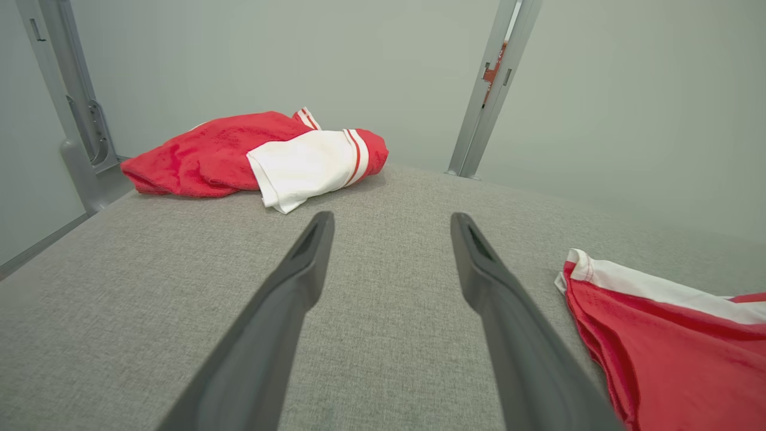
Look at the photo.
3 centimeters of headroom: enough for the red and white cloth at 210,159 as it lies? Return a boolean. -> False
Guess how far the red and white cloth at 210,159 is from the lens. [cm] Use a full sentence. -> In camera coordinates, the red and white cloth at 210,159 has a depth of 31 centimeters.
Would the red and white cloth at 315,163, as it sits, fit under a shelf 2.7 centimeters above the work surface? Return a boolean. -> False
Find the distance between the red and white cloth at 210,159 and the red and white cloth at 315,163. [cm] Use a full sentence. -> In the real scene, the red and white cloth at 210,159 and the red and white cloth at 315,163 are separated by 11 centimeters, point to point.
